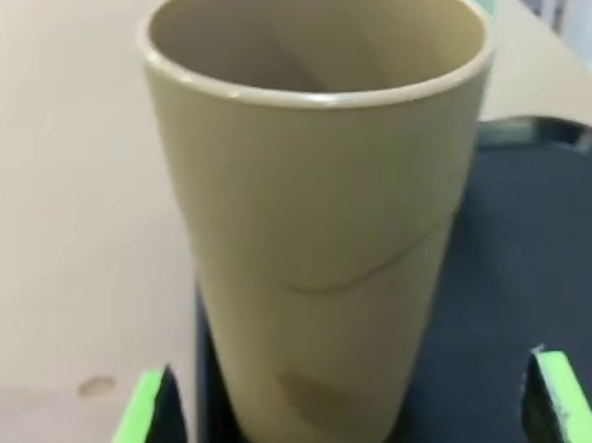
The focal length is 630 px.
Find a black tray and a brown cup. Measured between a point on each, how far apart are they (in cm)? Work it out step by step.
Black tray: at (563, 261), depth ≈ 30.1 cm
Brown cup: at (358, 160), depth ≈ 12.3 cm
Difference across the image ≈ 13.2 cm
Depth difference = 30.1 - 12.3 = 17.8 cm
Straight-line distance = √(difference across the image² + depth difference²) = √(13.2² + 17.8²) = 22.2 cm
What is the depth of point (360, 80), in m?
0.20
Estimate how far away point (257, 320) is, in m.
0.16
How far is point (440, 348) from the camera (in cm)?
26.1
